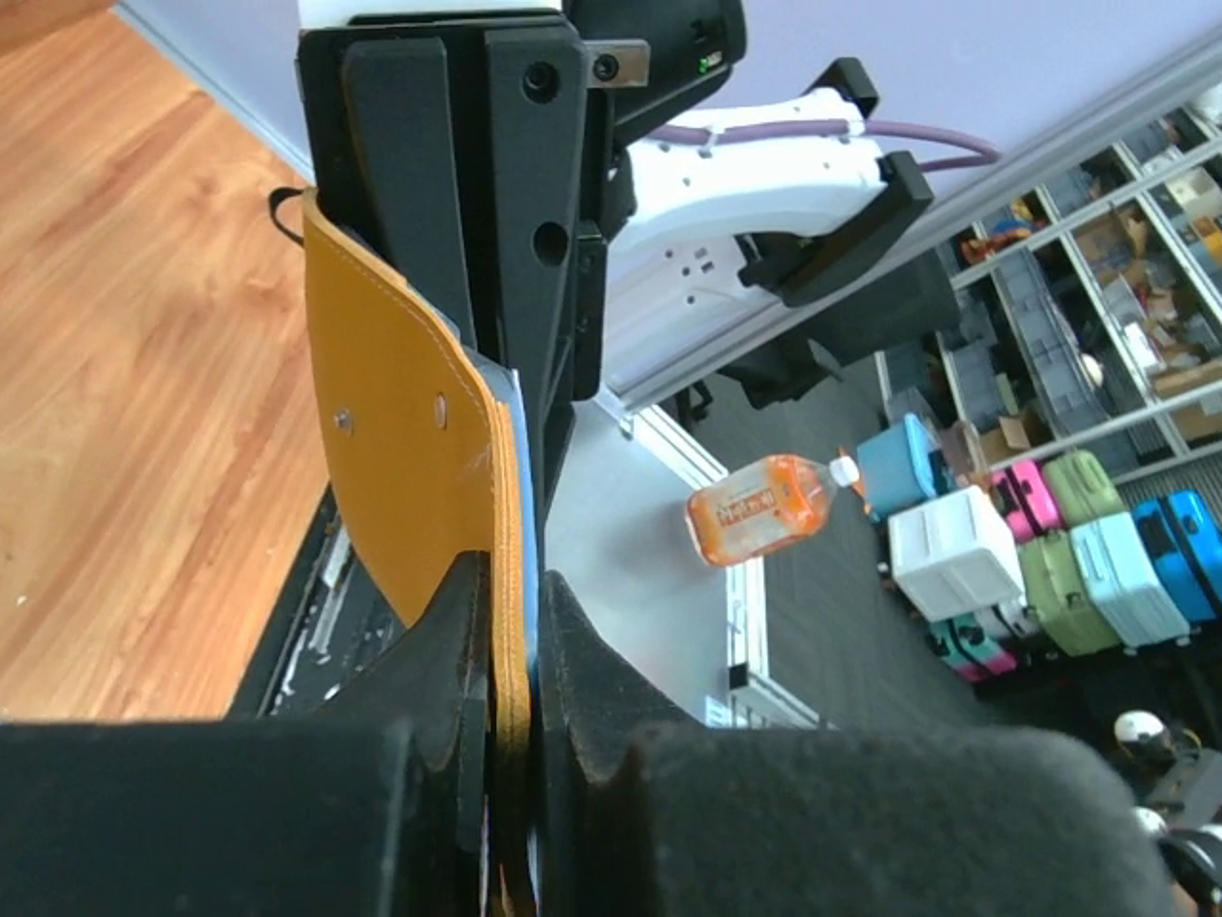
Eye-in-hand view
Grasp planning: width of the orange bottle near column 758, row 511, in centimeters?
10.2 cm
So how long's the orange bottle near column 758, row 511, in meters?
0.201 m
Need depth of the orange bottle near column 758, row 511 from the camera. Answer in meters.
0.948 m
